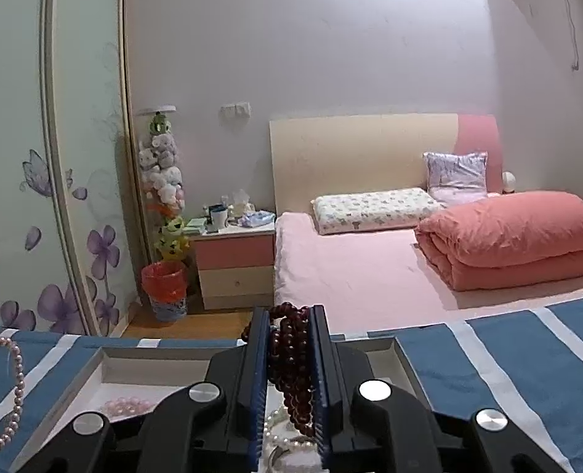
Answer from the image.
Along the camera's viewing axis, the point at (243, 98) is two hundred seventeen centimetres out.
The depth of the point at (242, 203) is two hundred twenty-three centimetres.
The camera sees the point at (40, 371) at a depth of thirty-eight centimetres.
The point at (149, 57) sits two hundred eight centimetres from the camera.
The distance from the point at (40, 371) to the point at (60, 156) is one hundred thirty-three centimetres.
Of the point at (12, 7) and the point at (510, 323), the one in front from the camera's view is the point at (510, 323).
The 3D distance between the point at (12, 7) and the point at (243, 98) comes to one hundred forty-five centimetres.
